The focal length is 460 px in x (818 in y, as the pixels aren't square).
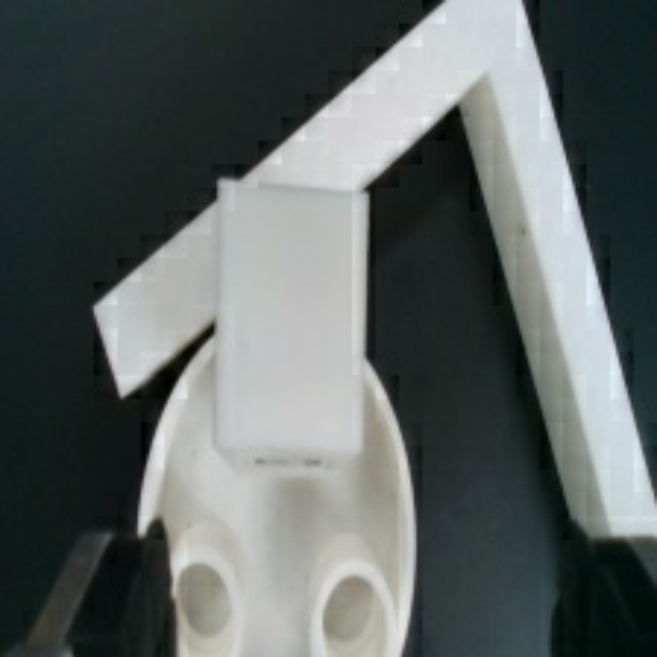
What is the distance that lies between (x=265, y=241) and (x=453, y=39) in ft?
0.34

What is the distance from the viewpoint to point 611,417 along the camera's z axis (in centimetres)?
18.3

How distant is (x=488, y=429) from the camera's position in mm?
209

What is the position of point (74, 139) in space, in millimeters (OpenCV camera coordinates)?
(-104, -42, 187)

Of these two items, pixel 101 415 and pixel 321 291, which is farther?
pixel 101 415

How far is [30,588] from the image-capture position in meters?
0.19

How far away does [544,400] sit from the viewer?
20.7 centimetres

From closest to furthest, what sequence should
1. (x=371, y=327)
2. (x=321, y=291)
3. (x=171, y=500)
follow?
(x=321, y=291) < (x=171, y=500) < (x=371, y=327)

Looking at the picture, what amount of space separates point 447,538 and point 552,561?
5.1cm

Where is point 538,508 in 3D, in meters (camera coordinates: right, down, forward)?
(0.094, 0.048, 0.212)

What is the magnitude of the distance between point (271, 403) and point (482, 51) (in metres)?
0.12

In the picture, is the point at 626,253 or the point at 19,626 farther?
the point at 626,253

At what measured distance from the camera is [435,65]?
6.88 inches

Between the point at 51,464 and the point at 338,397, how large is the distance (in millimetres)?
140

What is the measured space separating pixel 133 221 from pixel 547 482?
0.19m

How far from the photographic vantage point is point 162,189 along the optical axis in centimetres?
19.1

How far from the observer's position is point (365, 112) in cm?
17.1

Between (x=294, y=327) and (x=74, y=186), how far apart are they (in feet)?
0.41

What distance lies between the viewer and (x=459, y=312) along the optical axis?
0.21 m

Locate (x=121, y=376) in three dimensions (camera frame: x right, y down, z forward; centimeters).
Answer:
(-7.3, 1.0, 16.1)

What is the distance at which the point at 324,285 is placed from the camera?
4.35 inches

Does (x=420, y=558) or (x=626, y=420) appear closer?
(x=626, y=420)

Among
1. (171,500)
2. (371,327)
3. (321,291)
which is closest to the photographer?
(321,291)
